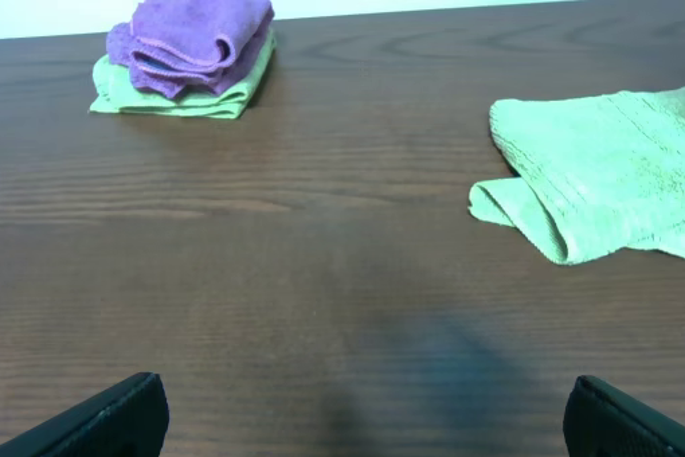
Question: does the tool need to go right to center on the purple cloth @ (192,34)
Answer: No

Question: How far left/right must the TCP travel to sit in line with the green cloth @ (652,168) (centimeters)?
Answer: Right 22.3 centimeters

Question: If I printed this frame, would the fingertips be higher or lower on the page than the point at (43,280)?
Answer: Lower

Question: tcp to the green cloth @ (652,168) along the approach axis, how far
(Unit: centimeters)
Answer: 25.2 centimeters

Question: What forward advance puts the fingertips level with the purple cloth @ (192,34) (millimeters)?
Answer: 331 millimeters

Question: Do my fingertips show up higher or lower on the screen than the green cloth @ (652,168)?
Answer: Lower

